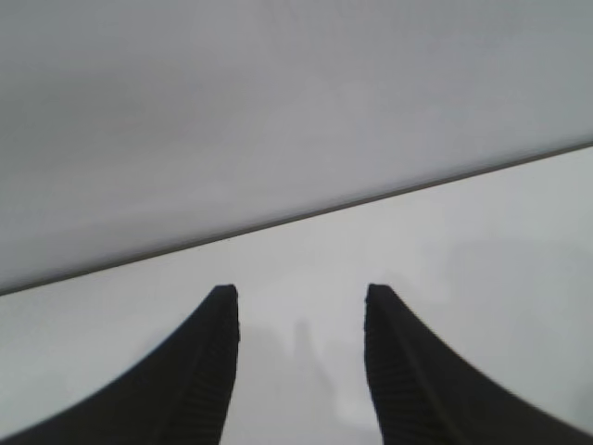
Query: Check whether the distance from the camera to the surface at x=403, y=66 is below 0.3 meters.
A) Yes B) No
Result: A)
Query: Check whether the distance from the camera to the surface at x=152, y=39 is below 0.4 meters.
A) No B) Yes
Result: B)
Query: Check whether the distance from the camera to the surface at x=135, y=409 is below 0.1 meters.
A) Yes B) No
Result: A)
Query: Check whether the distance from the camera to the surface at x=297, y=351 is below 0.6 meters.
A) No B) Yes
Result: B)
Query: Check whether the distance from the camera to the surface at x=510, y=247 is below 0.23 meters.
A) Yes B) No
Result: B)
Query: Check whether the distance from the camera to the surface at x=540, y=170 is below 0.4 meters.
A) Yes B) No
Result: A)
